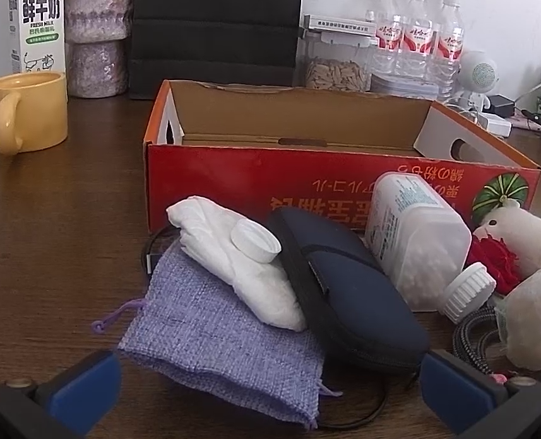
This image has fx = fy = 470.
Input: Which one is deeper in the image, the white pill bottle located at (419,246) or the navy zip case located at (350,297)? Answer in a sentence.
Output: The white pill bottle is deeper.
Input: Which one is deeper in the image, the red cardboard box located at (324,183) or the lilac cloth bag located at (223,341)? Answer in a sentence.
Output: The red cardboard box is deeper.
Input: Which one is deeper in the image, the spot at (33,118) or the white pouch located at (236,259)? Answer in a sentence.
Output: The spot at (33,118) is deeper.
Input: Which one is deeper in the image, the spot at (247,38) or the spot at (328,320)? Answer in a sentence.
Output: The spot at (247,38) is deeper.
Input: Which one is deeper in the image, the spot at (532,422) or the spot at (526,31)? Answer in a sentence.
Output: The spot at (526,31) is deeper.
Input: Which one is deeper in the image, the spot at (278,221) or the spot at (100,338)? Answer in a sentence.
Output: The spot at (278,221) is deeper.
